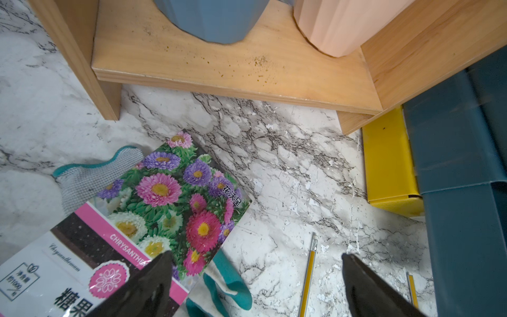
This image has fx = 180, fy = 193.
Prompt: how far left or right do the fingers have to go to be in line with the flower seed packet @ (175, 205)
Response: left by 3.1 in

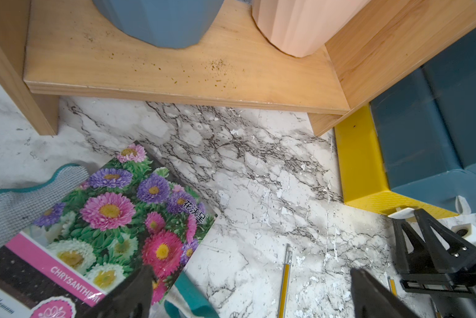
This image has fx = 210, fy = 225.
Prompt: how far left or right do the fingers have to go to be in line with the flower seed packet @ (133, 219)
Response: left by 4.0 in

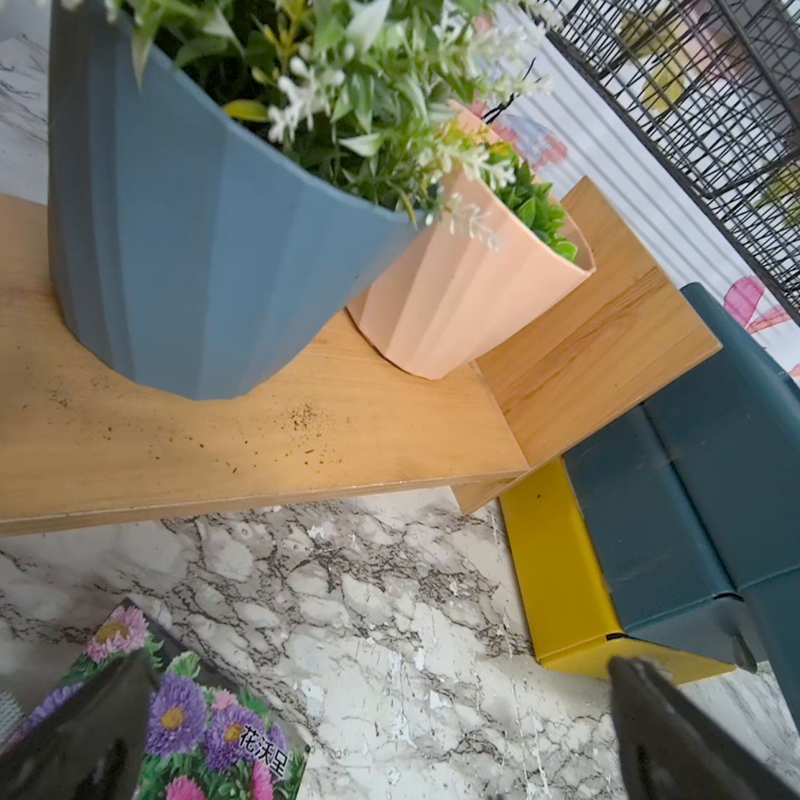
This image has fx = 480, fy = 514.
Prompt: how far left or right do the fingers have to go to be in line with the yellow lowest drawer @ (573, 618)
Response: right by 5.6 in

